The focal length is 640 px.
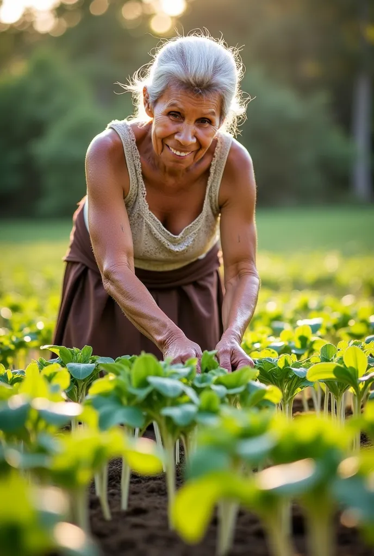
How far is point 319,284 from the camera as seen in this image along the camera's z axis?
8.25 m

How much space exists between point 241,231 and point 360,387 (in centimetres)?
120

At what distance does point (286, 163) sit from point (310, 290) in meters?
23.7

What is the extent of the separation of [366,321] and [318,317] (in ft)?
1.30

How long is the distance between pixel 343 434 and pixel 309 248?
12.6 m

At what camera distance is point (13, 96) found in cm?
2858

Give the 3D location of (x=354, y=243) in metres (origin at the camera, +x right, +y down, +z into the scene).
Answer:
(3.74, -0.77, 14.28)

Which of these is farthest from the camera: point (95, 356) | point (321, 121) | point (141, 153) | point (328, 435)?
point (321, 121)

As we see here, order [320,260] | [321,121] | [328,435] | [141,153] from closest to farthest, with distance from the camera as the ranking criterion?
1. [328,435]
2. [141,153]
3. [320,260]
4. [321,121]

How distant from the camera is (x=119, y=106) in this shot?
2850cm

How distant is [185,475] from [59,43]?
1446 inches

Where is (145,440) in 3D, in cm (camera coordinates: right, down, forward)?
(-18, 71, 281)

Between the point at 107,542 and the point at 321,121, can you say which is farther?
the point at 321,121

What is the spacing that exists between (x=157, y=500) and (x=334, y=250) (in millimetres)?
11463

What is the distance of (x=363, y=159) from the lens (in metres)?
31.6

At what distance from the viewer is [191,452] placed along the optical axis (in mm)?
2057

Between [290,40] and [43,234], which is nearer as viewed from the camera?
[43,234]

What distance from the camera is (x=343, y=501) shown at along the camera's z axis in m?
1.29

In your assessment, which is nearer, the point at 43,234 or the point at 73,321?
the point at 73,321

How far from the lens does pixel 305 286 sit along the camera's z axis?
27.1ft

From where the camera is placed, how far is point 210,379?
2.07 meters

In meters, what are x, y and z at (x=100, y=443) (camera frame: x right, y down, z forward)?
(-0.19, 0.37, 1.44)

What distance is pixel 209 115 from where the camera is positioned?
2820mm
